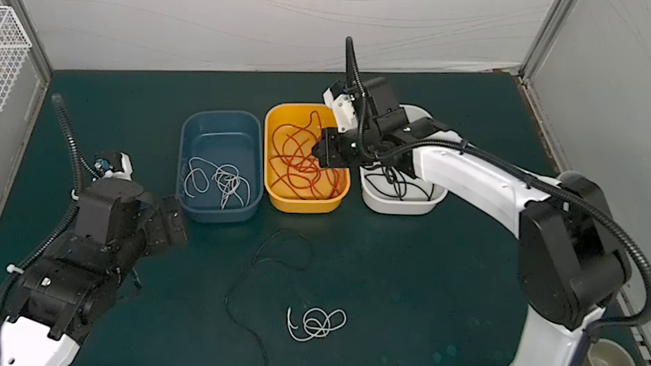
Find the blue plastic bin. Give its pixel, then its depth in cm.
(220, 159), 106.2 cm
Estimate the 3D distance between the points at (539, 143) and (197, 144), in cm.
74.9
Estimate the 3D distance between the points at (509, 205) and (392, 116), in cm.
23.7
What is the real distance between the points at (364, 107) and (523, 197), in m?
0.265
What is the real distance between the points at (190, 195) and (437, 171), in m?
0.526
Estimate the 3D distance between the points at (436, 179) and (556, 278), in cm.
17.9
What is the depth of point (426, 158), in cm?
64.0
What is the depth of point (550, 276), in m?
0.492
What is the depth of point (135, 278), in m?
0.664
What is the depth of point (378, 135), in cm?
73.3
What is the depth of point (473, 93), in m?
1.209
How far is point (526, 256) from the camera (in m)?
0.513
